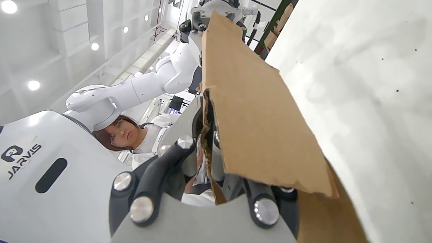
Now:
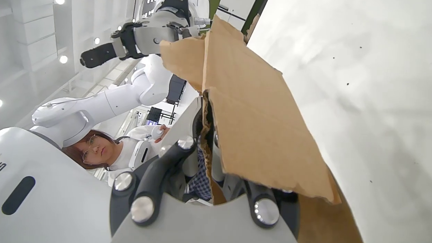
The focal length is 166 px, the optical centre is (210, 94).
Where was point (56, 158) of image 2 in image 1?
[87, 139]
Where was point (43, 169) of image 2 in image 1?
[74, 152]
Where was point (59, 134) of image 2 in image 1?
[90, 118]
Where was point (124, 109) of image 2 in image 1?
[149, 97]
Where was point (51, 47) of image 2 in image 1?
[84, 34]
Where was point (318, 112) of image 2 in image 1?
[353, 115]
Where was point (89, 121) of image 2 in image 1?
[117, 108]
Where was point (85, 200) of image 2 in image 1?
[111, 180]
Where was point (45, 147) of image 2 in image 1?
[77, 129]
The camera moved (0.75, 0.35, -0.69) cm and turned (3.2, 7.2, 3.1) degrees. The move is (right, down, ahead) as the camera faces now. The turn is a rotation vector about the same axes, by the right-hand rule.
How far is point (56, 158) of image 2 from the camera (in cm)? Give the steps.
Same point in image 1: (87, 139)
Lens distortion: too large to triangulate
Depth ~ 34.2 cm
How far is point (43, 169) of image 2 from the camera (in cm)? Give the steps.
Same point in image 1: (74, 152)
Lens distortion: too large to triangulate
Depth ~ 30.5 cm
